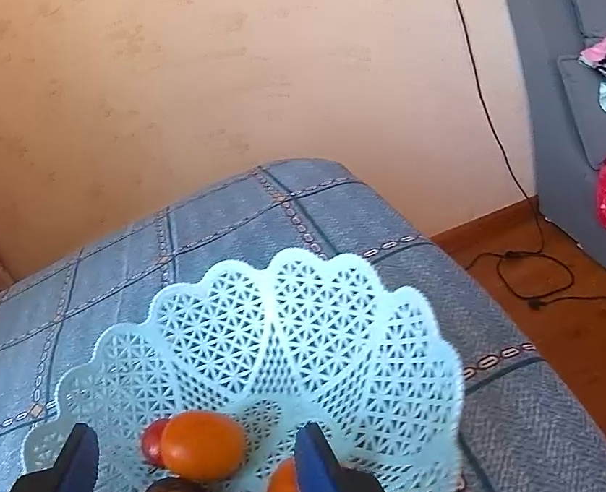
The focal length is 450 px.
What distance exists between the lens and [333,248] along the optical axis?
13.36 inches

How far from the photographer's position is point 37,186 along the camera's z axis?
3.418 feet

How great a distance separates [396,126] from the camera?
1.255 m

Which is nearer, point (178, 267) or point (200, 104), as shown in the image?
point (178, 267)

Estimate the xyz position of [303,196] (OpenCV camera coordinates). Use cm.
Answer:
(0.1, -4.7, 42.2)

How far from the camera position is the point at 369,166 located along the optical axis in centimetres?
128.5

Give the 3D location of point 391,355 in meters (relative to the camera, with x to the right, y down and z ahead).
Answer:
(0.041, 0.047, 0.195)

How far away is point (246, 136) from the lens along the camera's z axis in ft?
3.797

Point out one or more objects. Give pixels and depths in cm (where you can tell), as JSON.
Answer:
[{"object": "dark fruit", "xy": [176, 490]}, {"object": "pale blue lattice basket", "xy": [270, 312], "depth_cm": 25.0}, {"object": "cable", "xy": [531, 283]}]

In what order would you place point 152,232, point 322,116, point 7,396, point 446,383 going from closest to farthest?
point 446,383
point 7,396
point 152,232
point 322,116

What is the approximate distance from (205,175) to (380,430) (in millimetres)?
1064

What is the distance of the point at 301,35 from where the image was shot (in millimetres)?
1076

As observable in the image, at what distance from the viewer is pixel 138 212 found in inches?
45.69

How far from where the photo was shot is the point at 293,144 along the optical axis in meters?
1.200

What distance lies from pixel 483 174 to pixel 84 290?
132.2 centimetres

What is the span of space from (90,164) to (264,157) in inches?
18.37

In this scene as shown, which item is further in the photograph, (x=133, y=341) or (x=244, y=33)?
(x=244, y=33)

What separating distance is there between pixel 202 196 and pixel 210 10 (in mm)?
710
